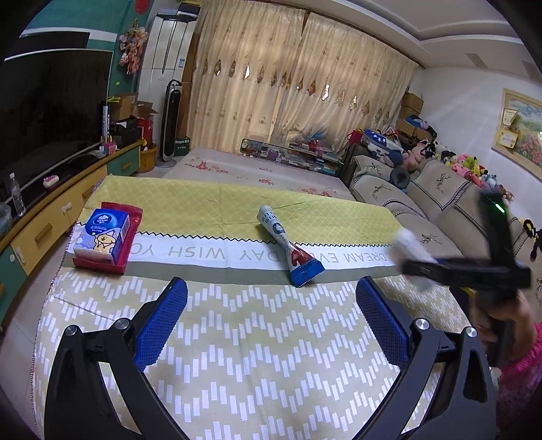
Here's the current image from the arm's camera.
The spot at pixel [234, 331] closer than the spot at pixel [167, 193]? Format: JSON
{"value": true}
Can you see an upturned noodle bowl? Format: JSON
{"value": false}
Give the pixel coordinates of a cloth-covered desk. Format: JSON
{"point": [237, 355]}
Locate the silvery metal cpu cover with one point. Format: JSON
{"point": null}
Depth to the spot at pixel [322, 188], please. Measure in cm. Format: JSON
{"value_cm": 208.6}
